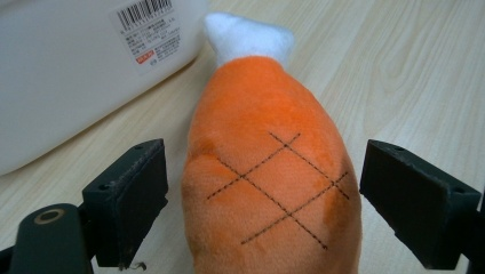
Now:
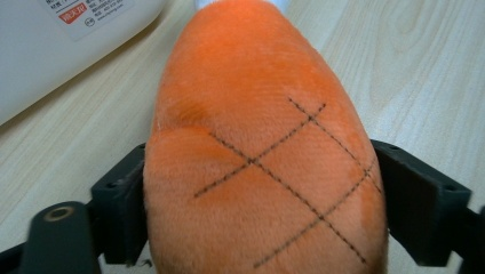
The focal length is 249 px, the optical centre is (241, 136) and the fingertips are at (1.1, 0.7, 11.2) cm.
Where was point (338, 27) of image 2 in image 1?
[339, 70]
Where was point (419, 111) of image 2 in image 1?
[402, 140]
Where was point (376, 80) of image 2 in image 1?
[369, 114]
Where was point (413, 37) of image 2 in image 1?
[400, 80]
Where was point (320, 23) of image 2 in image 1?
[325, 66]
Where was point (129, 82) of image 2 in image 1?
[172, 106]
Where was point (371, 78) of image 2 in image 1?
[364, 112]
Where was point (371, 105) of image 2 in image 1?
[364, 134]
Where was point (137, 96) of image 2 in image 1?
[178, 117]
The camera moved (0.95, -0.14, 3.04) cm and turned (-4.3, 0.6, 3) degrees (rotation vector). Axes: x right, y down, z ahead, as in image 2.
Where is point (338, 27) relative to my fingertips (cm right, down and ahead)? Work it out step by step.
Same point in image 1: (339, 70)
Lens distortion: small
With the camera's turn undone = (339, 70) rotated by (4.3, -0.6, -3) degrees = (334, 45)
Parallax in y = 45 − 27 = 18 px
Pixels from centre = 45 − 136 = -91 px
Depth = (focal length × move down − pixels from centre × move ahead) / parallax = (249 × (-0.14) − (-91) × 3.04) / 18 = (-34.86 − (-276.64)) / 18 = 241.78 / 18 = 13.4 cm
Right of the camera = (x − centre x) × depth / focal length = (338 − 241) × 13.4 / 249 = 5.2 cm
Down from the camera = (y − centre y) × depth / focal length = (27 − 136) × 13.4 / 249 = -5.9 cm
From the fingertips = (right, down, depth) − fingertips = (5.2, -5.9, 13.4) − (1.1, 0.7, 11.2) = (4.1, -6.6, 2.2) cm
Would closing now pinch that exact spot? no
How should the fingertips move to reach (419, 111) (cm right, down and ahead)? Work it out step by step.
Same point in image 1: (402, 140)
Lens distortion: small
With the camera's turn undone = (402, 140) rotated by (4.3, -0.6, -3) degrees = (398, 113)
Parallax in x = 398 − 419 = -21 px
Pixels from centre = 398 − 241 = 157 px
Depth = (focal length × move right − pixels from centre × move ahead) / parallax = (249 × 0.95 − 157 × 3.04) / (-21) = (236.55 − 477.28) / (-21) = -240.73 / (-21) = 11.5 cm
Right of the camera ≈ 8.4 cm
Down from the camera ≈ -1.2 cm
From the fingertips = (right, down, depth) − fingertips = (8.4, -1.2, 11.5) − (1.1, 0.7, 11.2) = (7.3, -1.9, 0.3) cm
Would closing now pinch that exact spot? no
